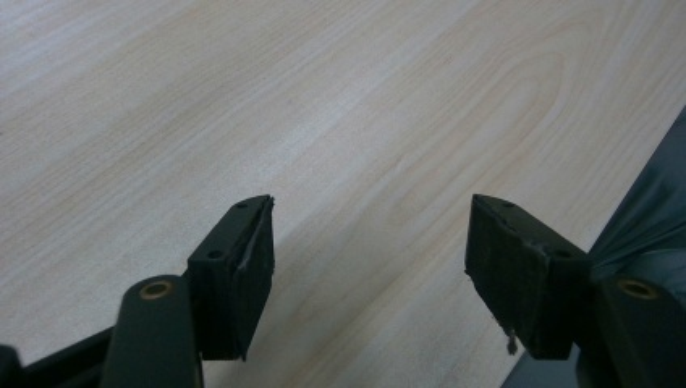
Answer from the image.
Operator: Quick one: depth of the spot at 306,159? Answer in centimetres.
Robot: That's 13.3 cm.
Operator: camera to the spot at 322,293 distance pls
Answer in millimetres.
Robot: That's 118 mm.
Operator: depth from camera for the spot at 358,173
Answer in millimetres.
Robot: The spot at 358,173 sits about 134 mm away.
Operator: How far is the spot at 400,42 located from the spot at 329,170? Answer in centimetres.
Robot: It's about 7.2 cm.
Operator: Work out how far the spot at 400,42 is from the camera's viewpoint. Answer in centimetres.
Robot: It's about 15.8 cm away.
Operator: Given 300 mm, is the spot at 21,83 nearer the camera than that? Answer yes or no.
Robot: Yes.
